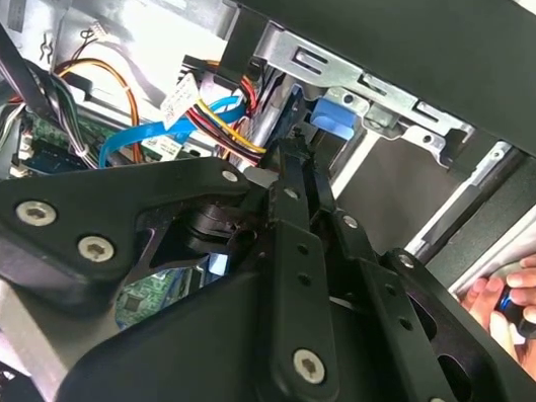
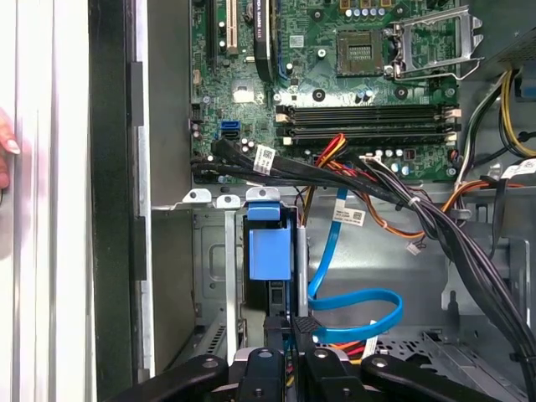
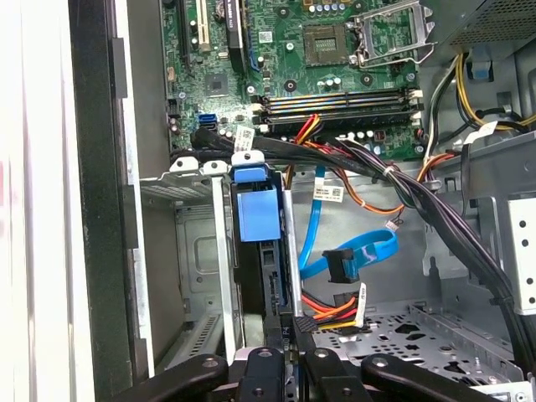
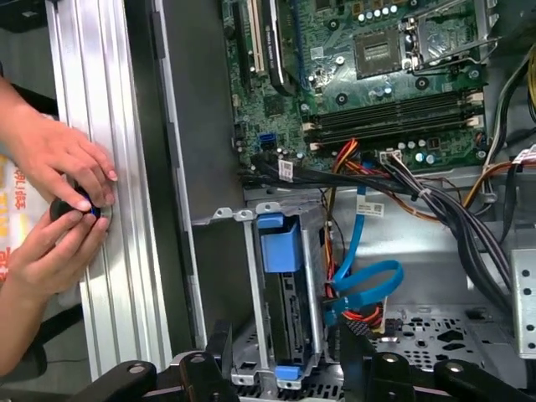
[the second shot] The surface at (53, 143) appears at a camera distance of 13.6 inches.
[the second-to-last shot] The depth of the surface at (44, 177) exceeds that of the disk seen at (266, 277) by 6.2 inches.
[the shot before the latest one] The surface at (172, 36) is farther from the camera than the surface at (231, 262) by 5.6 inches.
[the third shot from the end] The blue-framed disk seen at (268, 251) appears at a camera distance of 6.7 inches.
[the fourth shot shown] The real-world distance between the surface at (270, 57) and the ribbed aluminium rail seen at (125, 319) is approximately 16.0 inches.
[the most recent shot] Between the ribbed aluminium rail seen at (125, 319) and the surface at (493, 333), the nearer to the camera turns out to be the surface at (493, 333).
